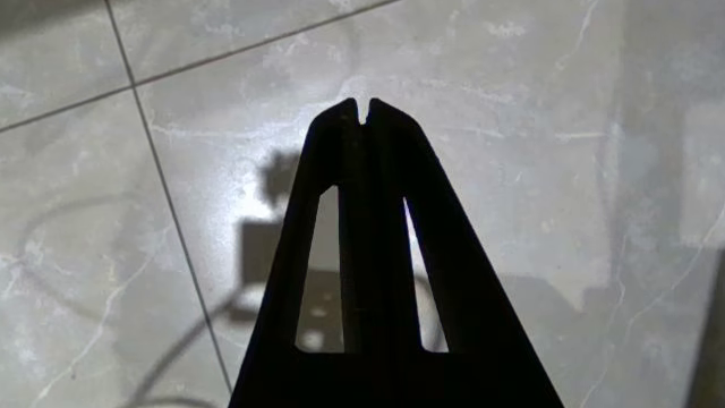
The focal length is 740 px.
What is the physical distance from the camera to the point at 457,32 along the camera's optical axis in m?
0.653

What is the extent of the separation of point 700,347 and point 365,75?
368mm

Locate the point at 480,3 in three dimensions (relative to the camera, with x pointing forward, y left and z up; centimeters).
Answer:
(65.5, -10.2, 17.7)

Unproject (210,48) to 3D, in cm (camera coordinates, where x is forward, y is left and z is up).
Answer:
(63.5, 13.5, 13.7)

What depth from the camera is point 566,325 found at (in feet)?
2.142

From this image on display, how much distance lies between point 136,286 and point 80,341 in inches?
2.62

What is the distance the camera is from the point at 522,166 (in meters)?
0.654

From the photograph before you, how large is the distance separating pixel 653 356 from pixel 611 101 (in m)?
0.220

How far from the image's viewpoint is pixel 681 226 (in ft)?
2.173

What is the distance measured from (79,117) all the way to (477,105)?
1.138 feet

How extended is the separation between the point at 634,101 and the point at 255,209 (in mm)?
343

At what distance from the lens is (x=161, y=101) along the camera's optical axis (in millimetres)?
631

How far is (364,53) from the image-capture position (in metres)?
0.646

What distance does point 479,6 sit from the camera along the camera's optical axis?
0.655m

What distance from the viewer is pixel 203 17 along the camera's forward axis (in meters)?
0.636

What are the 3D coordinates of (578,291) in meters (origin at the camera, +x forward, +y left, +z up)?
(0.654, -0.182, -0.074)

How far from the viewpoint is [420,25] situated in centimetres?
65.1

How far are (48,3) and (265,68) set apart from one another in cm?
20.2
